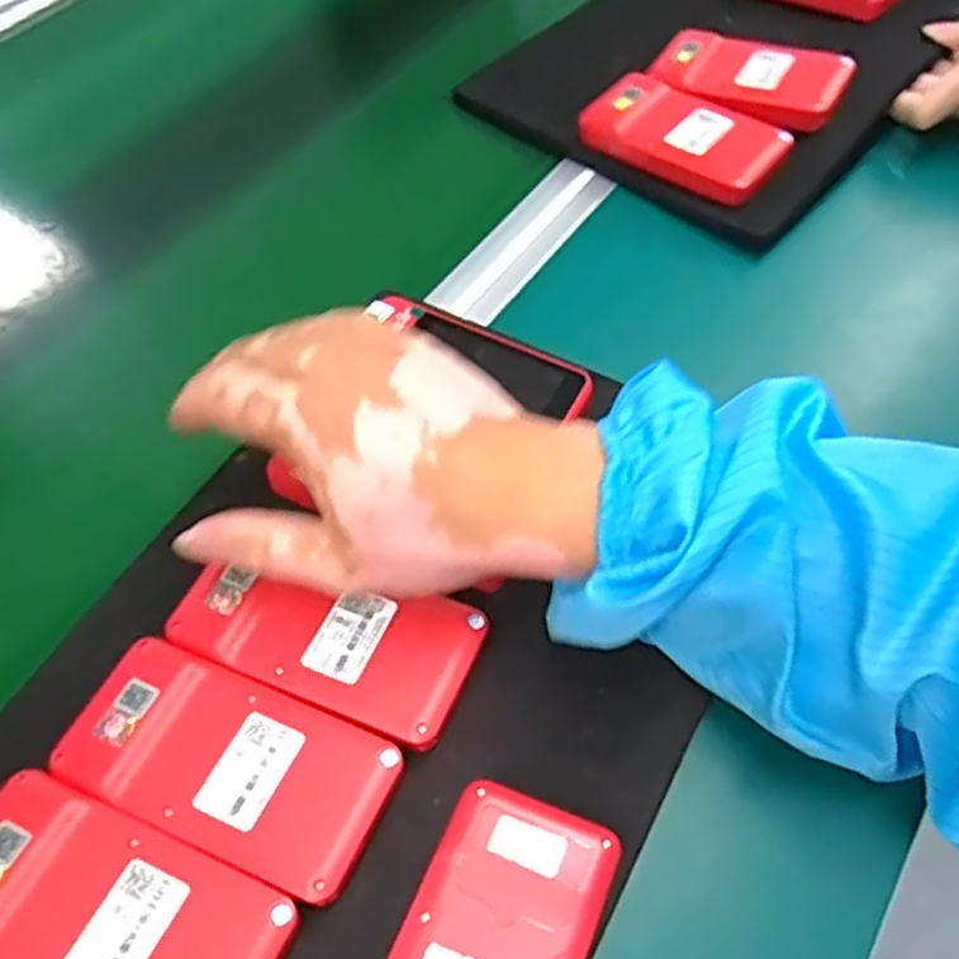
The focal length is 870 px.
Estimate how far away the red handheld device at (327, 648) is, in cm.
35.4
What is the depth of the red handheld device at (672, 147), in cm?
53.3
